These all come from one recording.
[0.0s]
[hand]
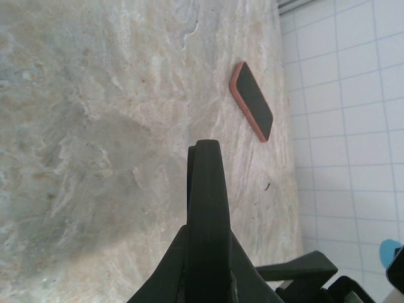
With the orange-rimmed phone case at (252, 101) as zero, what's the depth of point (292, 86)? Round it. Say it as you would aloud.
ten inches

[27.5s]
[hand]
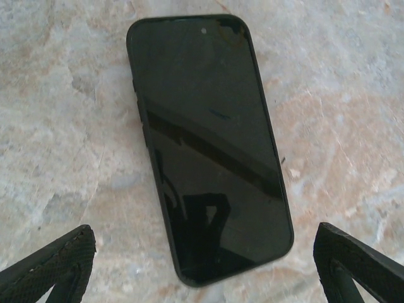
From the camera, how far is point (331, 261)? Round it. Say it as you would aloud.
three inches

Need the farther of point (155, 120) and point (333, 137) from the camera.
point (333, 137)

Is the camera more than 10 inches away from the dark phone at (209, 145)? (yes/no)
no

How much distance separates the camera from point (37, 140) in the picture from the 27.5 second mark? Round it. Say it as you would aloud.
five inches

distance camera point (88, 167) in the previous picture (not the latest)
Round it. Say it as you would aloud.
eight inches

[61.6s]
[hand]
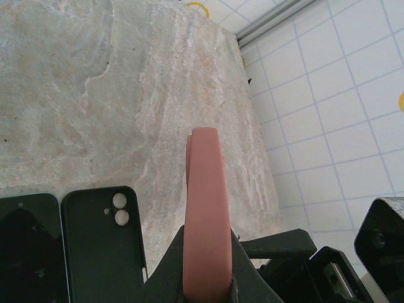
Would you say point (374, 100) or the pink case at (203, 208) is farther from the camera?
point (374, 100)

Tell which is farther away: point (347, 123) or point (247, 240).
point (347, 123)

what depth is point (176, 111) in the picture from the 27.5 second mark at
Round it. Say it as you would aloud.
five inches

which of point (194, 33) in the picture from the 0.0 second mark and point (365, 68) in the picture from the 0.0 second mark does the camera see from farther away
point (365, 68) in the picture from the 0.0 second mark

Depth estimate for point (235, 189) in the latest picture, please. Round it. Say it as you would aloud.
seventeen inches

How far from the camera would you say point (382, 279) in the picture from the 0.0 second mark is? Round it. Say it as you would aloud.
twenty-three inches

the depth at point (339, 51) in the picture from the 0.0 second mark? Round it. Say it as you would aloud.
twenty-four inches

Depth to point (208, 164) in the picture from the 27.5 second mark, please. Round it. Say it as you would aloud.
five inches

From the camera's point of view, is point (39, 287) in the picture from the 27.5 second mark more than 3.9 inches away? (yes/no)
no

